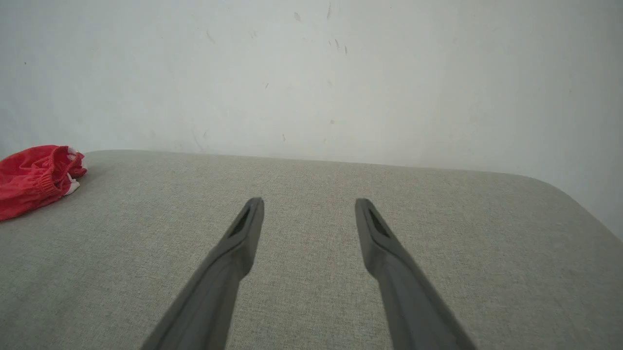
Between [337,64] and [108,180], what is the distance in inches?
19.18

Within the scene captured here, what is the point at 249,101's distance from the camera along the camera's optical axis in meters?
0.587

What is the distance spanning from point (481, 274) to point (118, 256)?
398 mm

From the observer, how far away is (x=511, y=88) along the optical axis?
455mm

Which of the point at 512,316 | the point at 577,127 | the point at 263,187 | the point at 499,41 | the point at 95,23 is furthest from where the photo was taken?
the point at 95,23

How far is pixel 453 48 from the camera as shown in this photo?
1.447ft

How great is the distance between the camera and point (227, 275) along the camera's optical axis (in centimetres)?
7.2

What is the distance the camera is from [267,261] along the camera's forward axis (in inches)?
10.21

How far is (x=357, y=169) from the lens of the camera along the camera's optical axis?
1.443ft

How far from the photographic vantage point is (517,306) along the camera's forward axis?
215 mm

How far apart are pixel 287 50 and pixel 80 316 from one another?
519 mm

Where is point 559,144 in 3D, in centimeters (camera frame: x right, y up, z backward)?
(53.2, 6.3, -48.9)

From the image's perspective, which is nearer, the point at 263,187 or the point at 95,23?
the point at 263,187

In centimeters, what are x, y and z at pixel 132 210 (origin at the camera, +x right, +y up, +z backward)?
(-25.3, -5.3, -33.7)

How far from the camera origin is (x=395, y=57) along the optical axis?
18.52 inches

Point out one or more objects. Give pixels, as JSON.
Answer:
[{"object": "garment", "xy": [33, 177]}]

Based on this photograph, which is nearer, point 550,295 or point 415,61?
point 550,295

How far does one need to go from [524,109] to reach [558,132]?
0.316 feet
